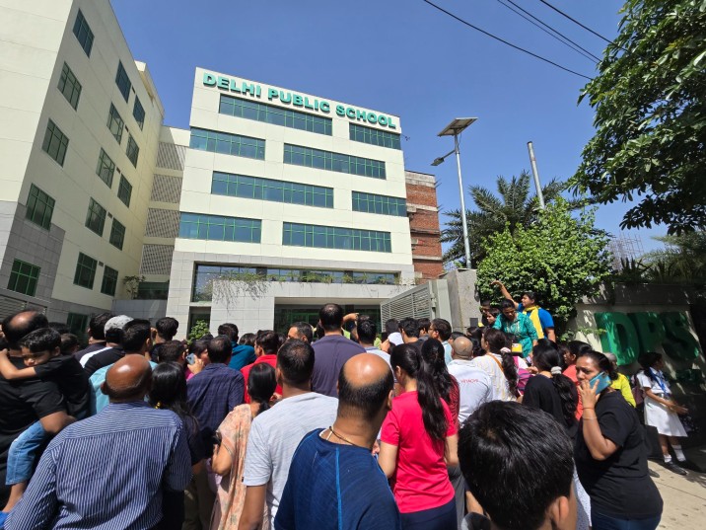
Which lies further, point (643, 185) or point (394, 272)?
point (394, 272)

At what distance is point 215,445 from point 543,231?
779 cm

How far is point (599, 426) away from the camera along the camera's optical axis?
2100 mm

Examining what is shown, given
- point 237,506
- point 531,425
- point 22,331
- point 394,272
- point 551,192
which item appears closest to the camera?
point 531,425

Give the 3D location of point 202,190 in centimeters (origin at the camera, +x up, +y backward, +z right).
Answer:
(479, -2055, -973)

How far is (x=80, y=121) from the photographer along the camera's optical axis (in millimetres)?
17188

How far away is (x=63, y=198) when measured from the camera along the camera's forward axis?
16.3 metres

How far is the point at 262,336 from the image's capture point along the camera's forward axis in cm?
404

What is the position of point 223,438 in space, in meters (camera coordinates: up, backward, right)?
(-1.17, -2.15, -0.88)

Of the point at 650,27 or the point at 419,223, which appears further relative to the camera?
the point at 419,223

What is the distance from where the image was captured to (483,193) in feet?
63.9

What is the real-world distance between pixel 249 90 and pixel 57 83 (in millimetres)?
11376

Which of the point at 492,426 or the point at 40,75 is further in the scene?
the point at 40,75

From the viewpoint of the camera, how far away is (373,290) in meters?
21.5

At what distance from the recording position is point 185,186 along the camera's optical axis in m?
20.2

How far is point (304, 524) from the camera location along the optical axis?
1.11 metres

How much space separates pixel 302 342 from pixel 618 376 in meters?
4.28

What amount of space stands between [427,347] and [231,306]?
17.6m

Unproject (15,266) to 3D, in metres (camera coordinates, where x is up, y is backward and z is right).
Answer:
(-0.08, -13.25, -14.09)

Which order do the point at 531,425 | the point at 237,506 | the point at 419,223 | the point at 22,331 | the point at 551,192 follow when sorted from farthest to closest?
the point at 419,223 > the point at 551,192 > the point at 22,331 > the point at 237,506 > the point at 531,425

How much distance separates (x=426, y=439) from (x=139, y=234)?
29.8m

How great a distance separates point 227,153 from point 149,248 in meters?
11.3

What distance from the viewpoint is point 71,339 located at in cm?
342
